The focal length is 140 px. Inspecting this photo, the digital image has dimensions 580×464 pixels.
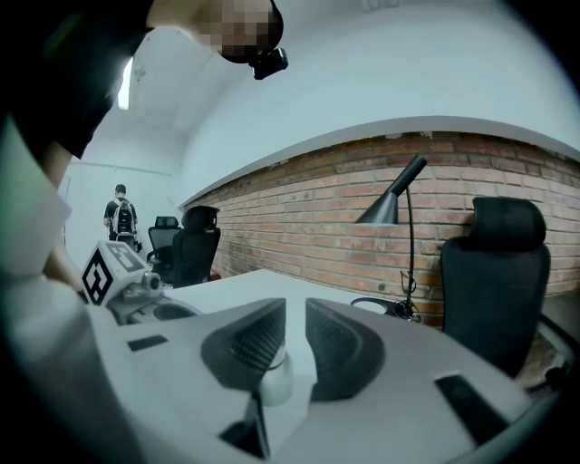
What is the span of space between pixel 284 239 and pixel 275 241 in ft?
0.24

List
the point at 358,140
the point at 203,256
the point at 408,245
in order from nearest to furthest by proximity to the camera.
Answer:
the point at 408,245
the point at 358,140
the point at 203,256

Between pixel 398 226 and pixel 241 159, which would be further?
pixel 241 159

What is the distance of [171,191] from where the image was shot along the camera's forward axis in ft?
7.73

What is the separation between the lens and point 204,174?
132.2 cm

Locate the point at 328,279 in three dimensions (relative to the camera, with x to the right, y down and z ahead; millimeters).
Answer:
(164, 238, 627)

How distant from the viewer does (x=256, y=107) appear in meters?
0.78

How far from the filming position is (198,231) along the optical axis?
77.7 cm

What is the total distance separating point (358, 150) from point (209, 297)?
2.904 feet

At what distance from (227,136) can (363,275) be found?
145.9cm

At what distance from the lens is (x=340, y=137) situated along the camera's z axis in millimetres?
509

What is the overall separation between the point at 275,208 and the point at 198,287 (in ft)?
1.95

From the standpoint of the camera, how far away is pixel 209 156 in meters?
1.26

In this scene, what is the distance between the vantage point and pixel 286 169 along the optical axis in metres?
0.79

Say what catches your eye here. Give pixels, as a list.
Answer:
- cup (275,381)

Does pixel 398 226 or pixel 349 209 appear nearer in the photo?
pixel 398 226

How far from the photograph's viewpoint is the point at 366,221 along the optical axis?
38.4 centimetres

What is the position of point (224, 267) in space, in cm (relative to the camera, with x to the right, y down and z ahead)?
(-69.1, 37.4, 124.7)
